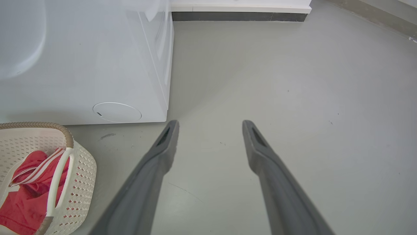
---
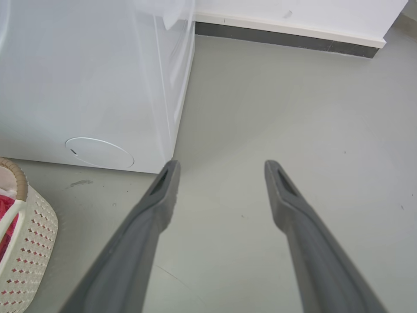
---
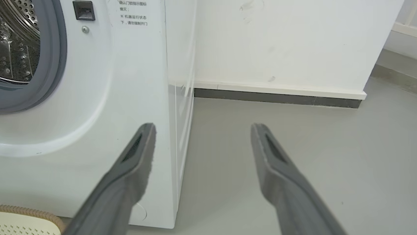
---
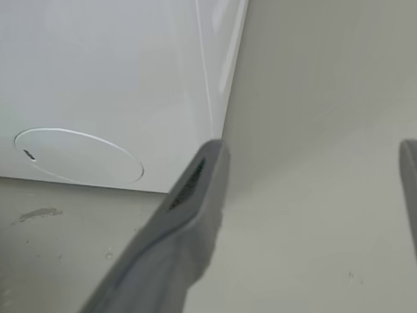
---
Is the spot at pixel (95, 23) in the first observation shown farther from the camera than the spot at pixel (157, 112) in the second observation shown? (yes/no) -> No.
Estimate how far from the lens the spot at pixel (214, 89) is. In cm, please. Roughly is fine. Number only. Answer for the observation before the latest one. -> 102
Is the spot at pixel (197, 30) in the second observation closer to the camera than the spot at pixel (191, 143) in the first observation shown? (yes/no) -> No.
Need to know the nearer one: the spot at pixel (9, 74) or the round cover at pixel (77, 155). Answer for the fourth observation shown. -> spot at pixel (9, 74)
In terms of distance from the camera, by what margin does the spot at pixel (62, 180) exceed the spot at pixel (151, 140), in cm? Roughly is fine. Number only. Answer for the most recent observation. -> 10
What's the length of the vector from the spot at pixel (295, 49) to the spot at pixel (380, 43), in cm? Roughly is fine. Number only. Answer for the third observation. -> 29
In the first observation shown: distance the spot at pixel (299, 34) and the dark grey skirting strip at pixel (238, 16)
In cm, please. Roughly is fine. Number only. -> 31
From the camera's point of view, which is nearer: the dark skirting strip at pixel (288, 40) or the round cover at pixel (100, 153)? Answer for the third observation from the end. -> round cover
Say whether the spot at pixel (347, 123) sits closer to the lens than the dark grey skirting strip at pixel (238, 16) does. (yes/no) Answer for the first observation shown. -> Yes.
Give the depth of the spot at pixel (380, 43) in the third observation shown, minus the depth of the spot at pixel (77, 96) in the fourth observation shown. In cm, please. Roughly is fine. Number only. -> 50
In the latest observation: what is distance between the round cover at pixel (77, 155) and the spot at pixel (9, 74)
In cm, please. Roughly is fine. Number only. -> 11
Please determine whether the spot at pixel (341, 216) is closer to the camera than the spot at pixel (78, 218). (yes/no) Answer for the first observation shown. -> No.
